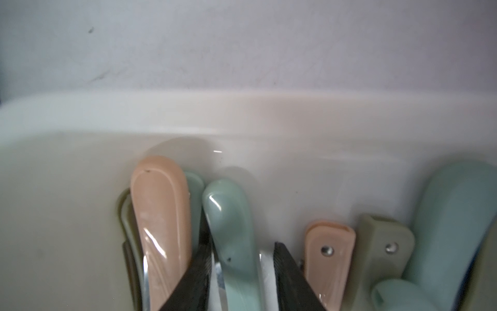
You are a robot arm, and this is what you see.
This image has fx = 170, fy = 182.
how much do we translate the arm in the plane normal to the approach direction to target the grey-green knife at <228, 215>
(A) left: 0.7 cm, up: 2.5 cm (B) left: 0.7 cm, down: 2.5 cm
(A)
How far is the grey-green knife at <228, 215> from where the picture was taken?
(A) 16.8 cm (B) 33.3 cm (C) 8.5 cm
(C)
